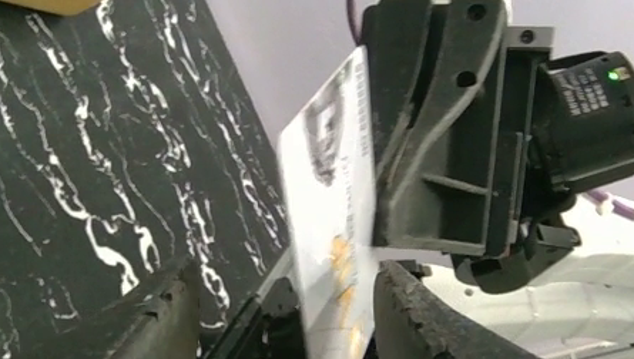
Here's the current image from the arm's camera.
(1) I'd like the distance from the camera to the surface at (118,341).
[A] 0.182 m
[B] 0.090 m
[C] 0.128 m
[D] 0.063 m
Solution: B
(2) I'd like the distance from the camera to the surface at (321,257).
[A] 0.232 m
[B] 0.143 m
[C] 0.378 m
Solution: B
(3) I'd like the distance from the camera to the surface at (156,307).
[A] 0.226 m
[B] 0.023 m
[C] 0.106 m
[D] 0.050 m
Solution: C
